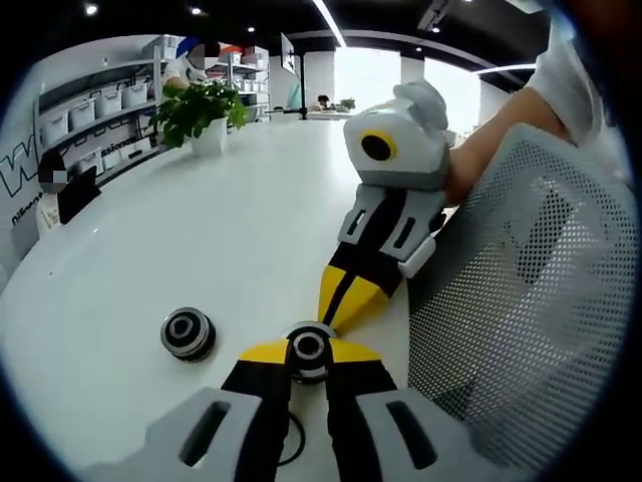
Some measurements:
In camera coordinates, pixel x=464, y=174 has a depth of 16.2 centimetres.
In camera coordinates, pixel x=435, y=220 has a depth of 13.8 centimetres.
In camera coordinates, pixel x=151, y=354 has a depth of 11.7 centimetres.
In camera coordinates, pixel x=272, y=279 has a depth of 19.2 centimetres.
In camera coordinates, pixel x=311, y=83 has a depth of 427.2 centimetres.
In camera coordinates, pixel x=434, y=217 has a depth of 13.4 centimetres.
